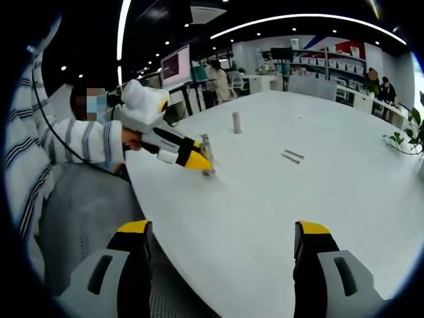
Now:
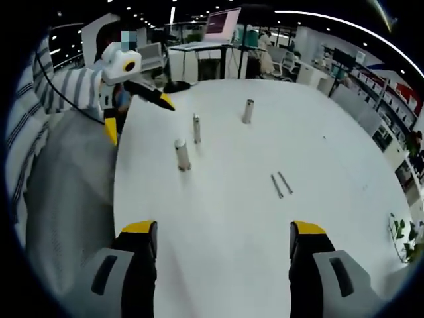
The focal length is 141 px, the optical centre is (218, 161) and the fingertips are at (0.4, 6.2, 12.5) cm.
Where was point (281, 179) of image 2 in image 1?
[290, 153]
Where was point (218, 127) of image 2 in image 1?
[220, 143]
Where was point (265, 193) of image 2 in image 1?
[286, 166]
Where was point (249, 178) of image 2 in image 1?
[267, 162]
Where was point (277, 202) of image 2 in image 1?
[297, 168]
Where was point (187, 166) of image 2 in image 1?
[212, 172]
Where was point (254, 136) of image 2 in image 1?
[251, 138]
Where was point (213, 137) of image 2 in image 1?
[220, 150]
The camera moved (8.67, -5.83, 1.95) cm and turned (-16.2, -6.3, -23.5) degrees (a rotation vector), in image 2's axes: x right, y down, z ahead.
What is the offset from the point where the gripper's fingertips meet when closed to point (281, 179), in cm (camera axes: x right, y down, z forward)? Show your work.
Match in image 1: (290, 153)
Lens distortion: too large to triangulate
Depth: about 25.5 cm
Right of the camera: about 12.2 cm
Down from the camera: about 3.6 cm
Offset = (right, down, depth) - fingertips = (12.2, 3.6, 25.5) - (0.4, 6.2, 12.5) = (11.8, -2.6, 13.0) cm
Between the fingers? no
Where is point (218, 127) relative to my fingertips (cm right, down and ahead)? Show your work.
Match in image 1: (220, 143)
Lens distortion: small
Corrected for the turn = (220, 143) rotated by (16.2, 6.3, 23.5) degrees = (252, 106)
Parallax in x = 252 - 218 = 34 px
Pixels from centre = 252 - 218 = 34 px
Depth = (focal length * move right - pixels from centre * move ahead) / parallax = (141 * 8.67 - 34 * 1.95) / 34 = (1222.47 - 66.3) / 34 = 1156.17 / 34 = 34.0 cm
Right of the camera: about 0.0 cm
Down from the camera: about -8.3 cm
Offset = (right, down, depth) - fingertips = (0.0, -8.3, 34.0) - (0.4, 6.2, 12.5) = (-0.4, -14.5, 21.5) cm
Between the fingers? no
